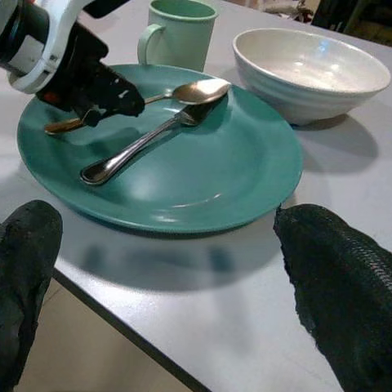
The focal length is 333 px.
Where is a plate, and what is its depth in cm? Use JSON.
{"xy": [214, 180], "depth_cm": 26.7}
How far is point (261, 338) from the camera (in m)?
0.18
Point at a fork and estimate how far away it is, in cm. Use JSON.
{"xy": [136, 149], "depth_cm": 27.5}
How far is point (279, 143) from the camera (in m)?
0.28
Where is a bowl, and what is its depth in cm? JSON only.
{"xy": [312, 72], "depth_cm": 38.3}
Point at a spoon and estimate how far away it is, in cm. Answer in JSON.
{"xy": [189, 91], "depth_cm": 32.8}
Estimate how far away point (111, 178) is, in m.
0.26
